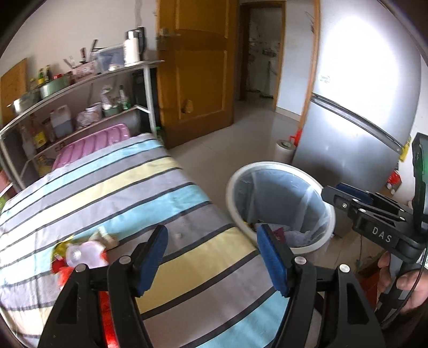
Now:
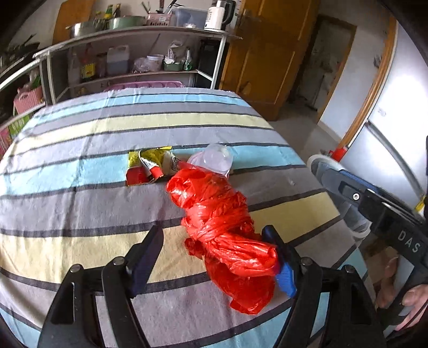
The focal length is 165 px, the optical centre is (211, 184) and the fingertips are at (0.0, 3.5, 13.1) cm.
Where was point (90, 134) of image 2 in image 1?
[36, 229]
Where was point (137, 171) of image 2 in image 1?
[58, 262]
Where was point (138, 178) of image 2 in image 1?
[59, 267]
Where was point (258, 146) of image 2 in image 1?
[147, 203]
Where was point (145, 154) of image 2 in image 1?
[57, 249]
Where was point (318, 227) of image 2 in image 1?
[201, 285]
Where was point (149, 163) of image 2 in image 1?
[59, 257]
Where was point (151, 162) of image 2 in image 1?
[60, 255]
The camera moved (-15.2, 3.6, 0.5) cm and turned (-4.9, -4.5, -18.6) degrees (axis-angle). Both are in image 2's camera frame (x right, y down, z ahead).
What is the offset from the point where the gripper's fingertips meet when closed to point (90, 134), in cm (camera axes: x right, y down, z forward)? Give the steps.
Same point in image 1: (36, 229)
Lens distortion: too large to triangulate
Depth ≈ 19.0 cm
Right of the camera ≈ -18.2 cm
Down from the camera ≈ -7.4 cm
Offset = (right, down, depth) - fingertips = (-18.2, -7.4, 19.0) - (0.0, 3.5, 13.1) = (-18.2, -10.9, 5.9) cm
Between the fingers? no
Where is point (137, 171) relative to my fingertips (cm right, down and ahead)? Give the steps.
Same point in image 1: (58, 262)
Lens distortion: too large to triangulate
Depth ≈ 14.1 cm
Right of the camera ≈ -6.8 cm
Down from the camera ≈ -1.1 cm
Offset = (right, down, depth) - fingertips = (-6.8, -1.1, 14.1) - (0.0, 3.5, 13.1) = (-6.8, -4.6, 1.0) cm
Between the fingers? no
